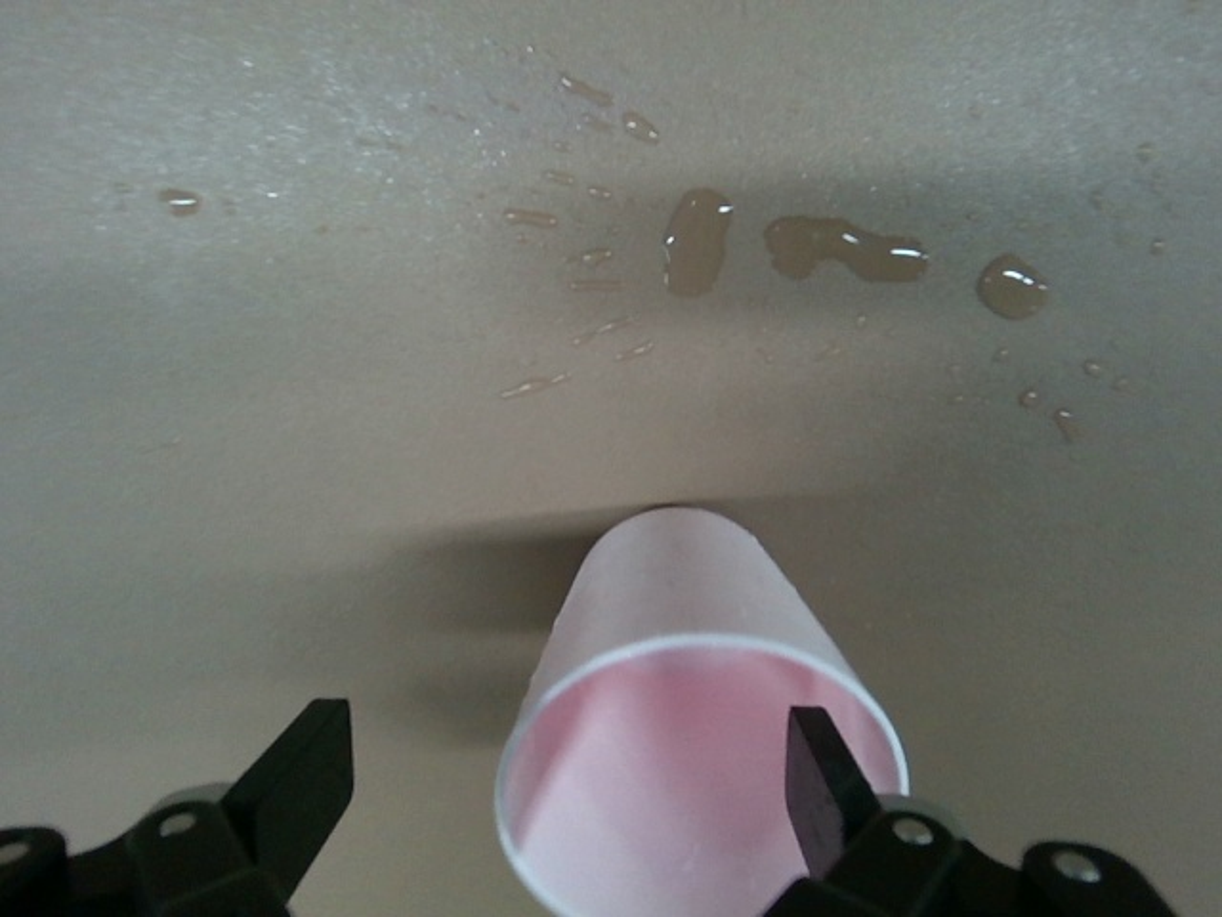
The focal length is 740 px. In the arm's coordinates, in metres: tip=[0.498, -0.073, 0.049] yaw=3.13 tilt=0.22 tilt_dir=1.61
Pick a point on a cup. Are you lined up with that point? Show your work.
Cup: pixel (642, 763)
Going straight down, the gripper lands at: (574, 696)
Offset right in the image ≈ 0.016 m
Offset up in the image ≈ -0.021 m
Image right, in the arm's axes = (cos(yaw), sin(yaw)) = (cos(3.13), sin(3.13)) = (-1.000, 0.012)
Image up, in the arm's axes = (-sin(yaw), cos(yaw)) = (-0.012, -1.000)
Move = offset right · image right + offset up · image up = 0.016 · (-1.000, 0.012) + (-0.021) · (-0.012, -1.000) = (-0.016, 0.021) m
New position = tip + move = (0.498, -0.073) + (-0.016, 0.021) = (0.482, -0.052) m
Distance to move = √((-0.016)² + 0.021²) = 0.026 m
Lined up (within 0.02 m)? 0.026 ≥ 0.02, so no
